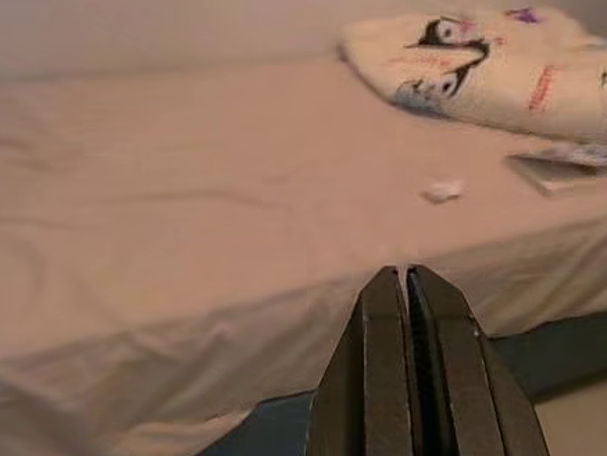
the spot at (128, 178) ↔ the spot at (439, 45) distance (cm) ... 84
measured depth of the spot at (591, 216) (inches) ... 33
